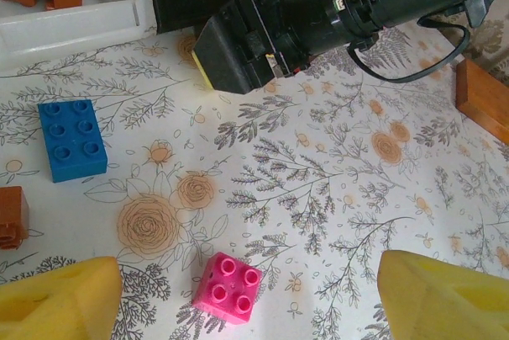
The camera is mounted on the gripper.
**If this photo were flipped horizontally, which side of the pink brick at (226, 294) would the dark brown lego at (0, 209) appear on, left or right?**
Right

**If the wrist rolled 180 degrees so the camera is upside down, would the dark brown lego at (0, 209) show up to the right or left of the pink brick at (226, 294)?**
Right

